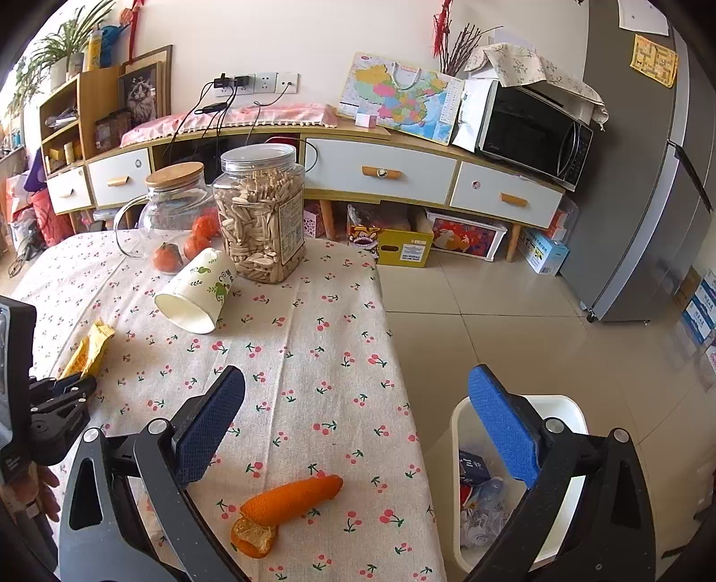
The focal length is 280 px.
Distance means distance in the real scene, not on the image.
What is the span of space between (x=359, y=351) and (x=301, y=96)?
993 mm

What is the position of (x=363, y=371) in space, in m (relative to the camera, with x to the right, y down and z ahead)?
(0.005, 0.075, 0.253)

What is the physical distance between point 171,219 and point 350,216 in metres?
0.652

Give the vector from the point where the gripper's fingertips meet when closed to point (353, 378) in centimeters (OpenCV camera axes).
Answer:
(-0.6, 4.2, 11.6)

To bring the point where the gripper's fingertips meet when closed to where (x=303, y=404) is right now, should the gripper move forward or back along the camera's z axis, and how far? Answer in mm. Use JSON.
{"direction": "forward", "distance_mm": 86}

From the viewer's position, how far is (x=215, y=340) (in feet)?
0.816

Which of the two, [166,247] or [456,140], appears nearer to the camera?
[166,247]

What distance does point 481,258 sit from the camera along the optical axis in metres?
1.043

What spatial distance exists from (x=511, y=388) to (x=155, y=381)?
28.84 inches

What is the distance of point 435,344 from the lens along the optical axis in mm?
694

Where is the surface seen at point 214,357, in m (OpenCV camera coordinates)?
(-0.138, 0.063, 0.234)

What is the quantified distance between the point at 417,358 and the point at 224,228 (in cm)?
52.8

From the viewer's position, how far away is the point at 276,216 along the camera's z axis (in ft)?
0.894

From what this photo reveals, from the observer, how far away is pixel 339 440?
19.7 cm

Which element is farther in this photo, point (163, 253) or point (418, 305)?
point (418, 305)

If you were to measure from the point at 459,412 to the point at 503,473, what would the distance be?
0.928 ft

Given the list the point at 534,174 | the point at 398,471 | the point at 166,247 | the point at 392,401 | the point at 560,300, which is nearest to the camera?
the point at 398,471

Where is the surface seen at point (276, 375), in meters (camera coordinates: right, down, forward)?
(-0.073, 0.074, 0.232)

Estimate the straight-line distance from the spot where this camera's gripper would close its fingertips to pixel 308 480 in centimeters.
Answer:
10.1

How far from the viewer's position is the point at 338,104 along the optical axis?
830 millimetres

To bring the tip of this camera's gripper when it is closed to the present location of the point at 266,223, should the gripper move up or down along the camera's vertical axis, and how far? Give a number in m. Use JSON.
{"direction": "up", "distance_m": 0.109}

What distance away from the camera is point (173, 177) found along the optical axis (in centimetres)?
25.7

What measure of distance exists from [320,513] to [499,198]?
39.16 inches

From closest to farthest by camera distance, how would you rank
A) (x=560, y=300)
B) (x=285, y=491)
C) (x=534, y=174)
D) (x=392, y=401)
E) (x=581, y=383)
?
(x=285, y=491)
(x=392, y=401)
(x=581, y=383)
(x=534, y=174)
(x=560, y=300)

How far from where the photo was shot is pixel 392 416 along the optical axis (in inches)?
8.72

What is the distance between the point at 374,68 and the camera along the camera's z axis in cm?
75.0

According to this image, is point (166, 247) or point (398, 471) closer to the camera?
point (398, 471)
